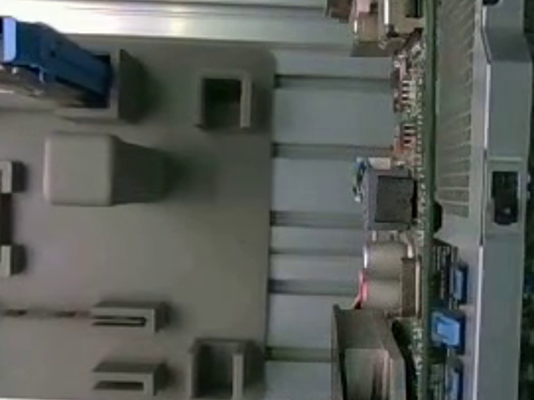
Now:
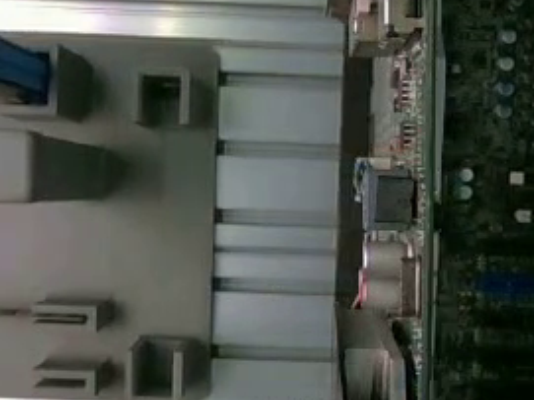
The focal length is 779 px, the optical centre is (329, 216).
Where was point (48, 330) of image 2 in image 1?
[106, 332]
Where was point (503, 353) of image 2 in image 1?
out of view
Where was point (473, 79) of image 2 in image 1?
hidden
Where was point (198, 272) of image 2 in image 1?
[254, 275]
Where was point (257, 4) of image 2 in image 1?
[312, 7]
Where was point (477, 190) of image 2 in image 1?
out of view
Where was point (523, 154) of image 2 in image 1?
out of view
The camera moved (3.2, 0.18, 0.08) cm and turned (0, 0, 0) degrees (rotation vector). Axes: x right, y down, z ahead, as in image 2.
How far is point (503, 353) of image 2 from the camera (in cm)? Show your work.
In image 1: out of view, so can't triangulate
Depth by eye: about 43.8 cm
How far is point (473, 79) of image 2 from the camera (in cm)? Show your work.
In image 1: hidden, so can't triangulate
Depth by eye: about 43.1 cm
